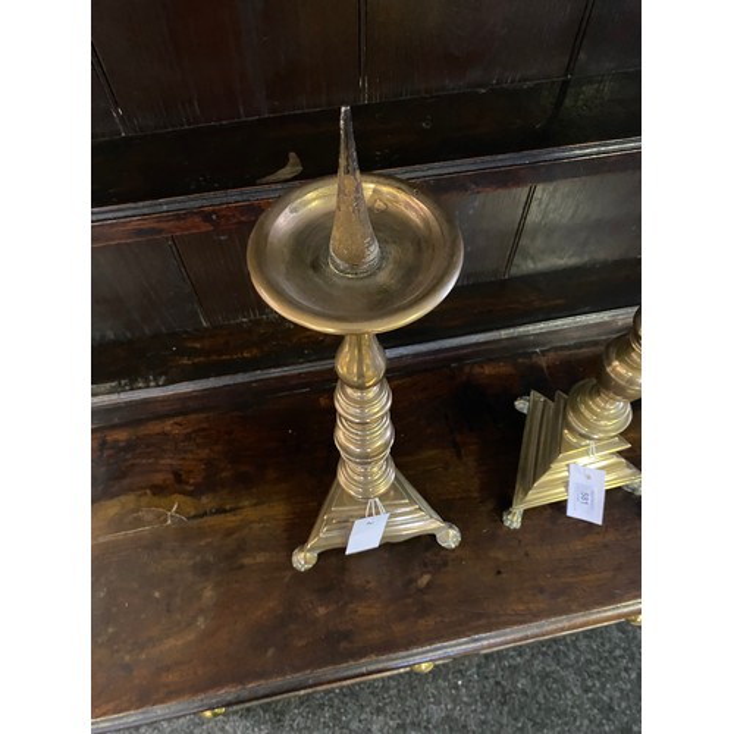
Query: Of the pointed brass spike and the second brass candlestick @ (582, 429), which one is farther from the camera?
Result: the second brass candlestick
Query: how long is the white paper tag @ (586, 493) actually, not in the image
Result: 5.2 centimeters
Query: Grasp planning: width of the white paper tag @ (586, 493)?
Result: 3.4 centimeters
Query: i need the depth for the stepped brass base @ (355, 508)
Result: 102.5 centimeters
Query: So how far away from us is the white paper tag @ (586, 493) in this picture?
Result: 106.9 centimeters
